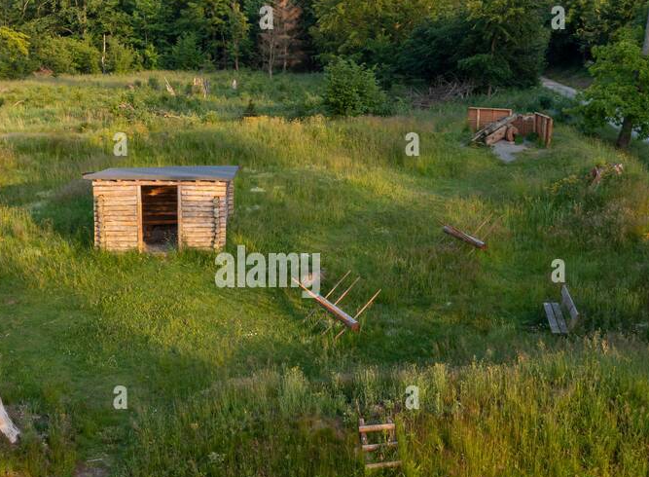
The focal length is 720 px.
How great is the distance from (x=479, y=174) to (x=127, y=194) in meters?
15.2

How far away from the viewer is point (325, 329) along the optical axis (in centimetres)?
1621

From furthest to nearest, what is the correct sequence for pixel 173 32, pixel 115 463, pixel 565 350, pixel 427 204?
1. pixel 173 32
2. pixel 427 204
3. pixel 565 350
4. pixel 115 463

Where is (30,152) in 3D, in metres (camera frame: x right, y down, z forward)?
(-11.66, -3.40, 28.41)

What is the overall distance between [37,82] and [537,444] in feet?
169

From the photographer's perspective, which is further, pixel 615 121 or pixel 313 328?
pixel 615 121

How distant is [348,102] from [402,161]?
835 centimetres

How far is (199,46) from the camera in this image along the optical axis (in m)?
69.1

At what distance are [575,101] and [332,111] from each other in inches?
454

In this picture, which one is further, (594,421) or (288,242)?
(288,242)

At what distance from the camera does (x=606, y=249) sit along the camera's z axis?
20.9 metres

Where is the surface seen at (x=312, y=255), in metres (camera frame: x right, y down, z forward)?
(-0.35, 0.49, 20.13)

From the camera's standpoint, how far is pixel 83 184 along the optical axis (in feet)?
80.6

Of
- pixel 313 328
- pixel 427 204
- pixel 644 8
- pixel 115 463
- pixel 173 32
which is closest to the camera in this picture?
pixel 115 463

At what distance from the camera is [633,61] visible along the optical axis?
30996mm

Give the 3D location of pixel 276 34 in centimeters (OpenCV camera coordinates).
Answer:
(-421, -1717, 6378)

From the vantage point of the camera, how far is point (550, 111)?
4267cm

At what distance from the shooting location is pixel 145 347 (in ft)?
49.1

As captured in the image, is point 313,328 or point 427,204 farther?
point 427,204

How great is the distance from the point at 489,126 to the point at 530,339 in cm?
2066

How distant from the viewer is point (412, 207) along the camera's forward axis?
24843 millimetres

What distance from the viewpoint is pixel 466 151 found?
32.3 metres

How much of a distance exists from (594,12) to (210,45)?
107ft
